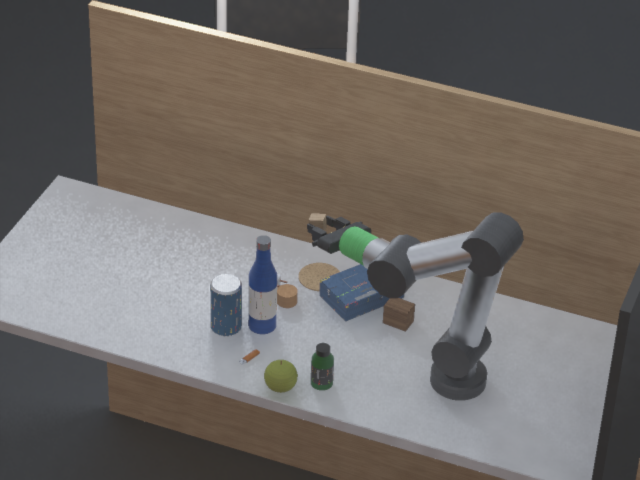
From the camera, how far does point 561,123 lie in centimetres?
411.9

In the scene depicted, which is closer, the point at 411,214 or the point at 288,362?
the point at 288,362

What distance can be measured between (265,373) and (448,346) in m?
0.375

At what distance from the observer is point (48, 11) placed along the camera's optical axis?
22.314 ft

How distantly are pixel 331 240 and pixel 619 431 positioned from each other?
67.9 centimetres

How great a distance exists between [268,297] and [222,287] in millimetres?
98

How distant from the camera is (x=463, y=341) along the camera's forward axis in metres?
3.833

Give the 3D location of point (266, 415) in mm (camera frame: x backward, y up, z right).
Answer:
(-4989, -456, -139)

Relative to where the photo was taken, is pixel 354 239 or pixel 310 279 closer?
pixel 354 239

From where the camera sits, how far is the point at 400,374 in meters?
3.965

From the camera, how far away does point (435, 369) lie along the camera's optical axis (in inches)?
154.66

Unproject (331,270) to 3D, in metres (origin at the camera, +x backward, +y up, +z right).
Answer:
(-4.219, -0.067, 0.025)

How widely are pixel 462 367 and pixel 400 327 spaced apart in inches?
10.15

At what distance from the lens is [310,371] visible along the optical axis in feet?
13.005

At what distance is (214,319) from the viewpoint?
4020 mm

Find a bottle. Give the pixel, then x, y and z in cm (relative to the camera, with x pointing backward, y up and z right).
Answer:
(262, 290), at (-397.6, -10.5, -11.9)

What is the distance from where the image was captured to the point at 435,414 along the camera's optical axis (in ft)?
12.711

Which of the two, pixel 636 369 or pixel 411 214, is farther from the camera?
pixel 411 214

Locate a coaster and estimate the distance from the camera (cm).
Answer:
(315, 274), 420.6 cm
